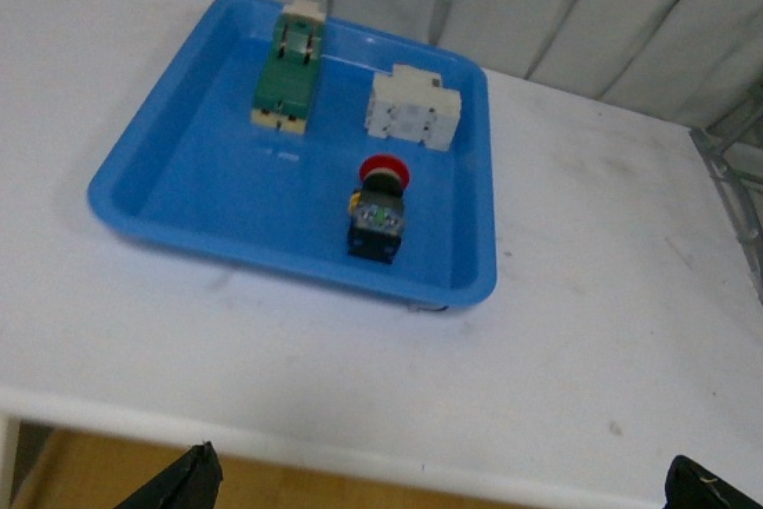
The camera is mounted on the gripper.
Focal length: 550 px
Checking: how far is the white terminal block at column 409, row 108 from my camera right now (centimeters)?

Close to 45.5 cm.

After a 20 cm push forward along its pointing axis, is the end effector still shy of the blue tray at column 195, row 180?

yes

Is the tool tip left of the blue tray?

no

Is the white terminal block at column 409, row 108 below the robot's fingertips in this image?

No.

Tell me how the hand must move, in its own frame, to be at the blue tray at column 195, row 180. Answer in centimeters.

It's 14.3 cm left, 3.2 cm down and 31.8 cm forward.

